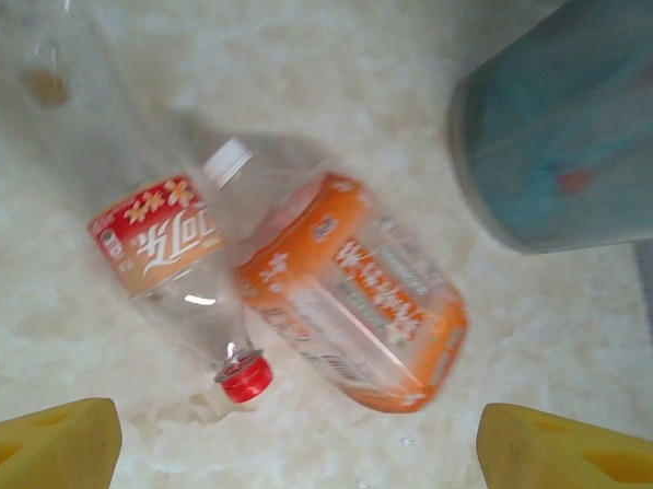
Cropping slivers off the image's upper edge, which object is lost sooner, the bottle @ column 153, row 226 or the red cap @ column 248, row 380? The bottle.
Which is safer from a crop that removes the top part of the photo, the bottle @ column 153, row 226 or the red cap @ column 248, row 380? The red cap.
